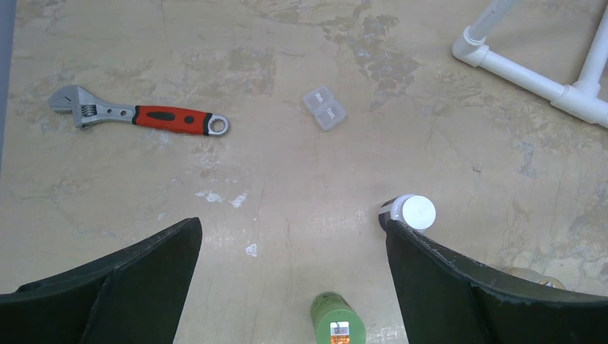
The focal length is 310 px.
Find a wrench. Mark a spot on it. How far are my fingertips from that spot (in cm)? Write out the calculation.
Where the fingertips would meet: pixel (292, 224), depth ≈ 14.8 cm
Wrench: pixel (72, 99), depth ≈ 43.6 cm
Ahead = object depth - fingertip depth = 43.6 - 14.8 = 28.8 cm
Right of the fingertips ≈ -32.8 cm
Down from the fingertips ≈ -12.9 cm
Distance = √(ahead² + right² + down²) = √(28.8² + (-32.8)² + (-12.9)²) = 45.5 cm
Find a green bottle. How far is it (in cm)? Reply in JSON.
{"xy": [336, 320], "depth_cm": 30.3}
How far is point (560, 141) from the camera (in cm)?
47.0
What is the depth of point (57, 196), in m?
0.422
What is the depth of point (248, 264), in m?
0.415
